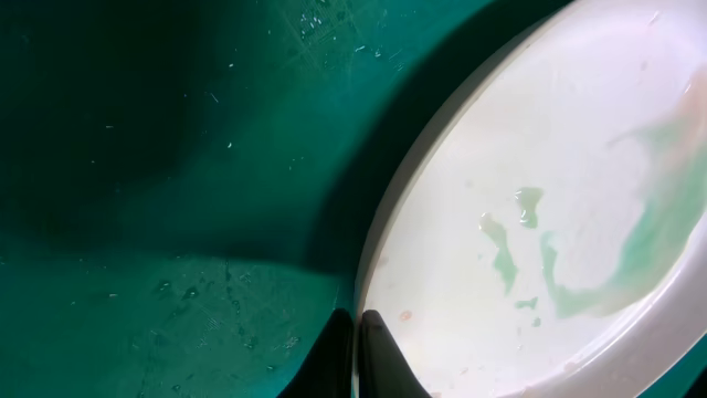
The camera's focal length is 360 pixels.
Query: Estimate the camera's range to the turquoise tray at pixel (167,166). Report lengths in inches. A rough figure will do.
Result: About 3in
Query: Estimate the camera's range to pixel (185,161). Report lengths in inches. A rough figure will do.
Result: About 3in
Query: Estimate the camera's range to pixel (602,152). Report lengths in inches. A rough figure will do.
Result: About 5in
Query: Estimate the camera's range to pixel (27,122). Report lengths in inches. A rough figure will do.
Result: About 3in
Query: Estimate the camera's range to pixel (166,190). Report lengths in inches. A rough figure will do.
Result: About 3in
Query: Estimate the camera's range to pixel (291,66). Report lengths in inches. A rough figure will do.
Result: About 3in
